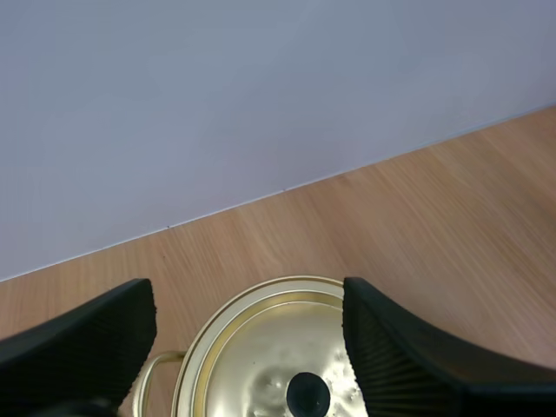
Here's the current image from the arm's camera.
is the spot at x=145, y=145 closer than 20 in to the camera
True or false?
true
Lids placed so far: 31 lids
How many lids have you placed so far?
31 lids
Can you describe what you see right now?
A shiny round gold-and-silver metallic object with a black knob and a side handle sits on a wood-grain surface in front of a plain pale wall, with my dark gripper fingers at the bottom edge.
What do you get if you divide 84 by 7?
84 divided by 7 is 12.
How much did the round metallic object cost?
Can't tell from the photo.
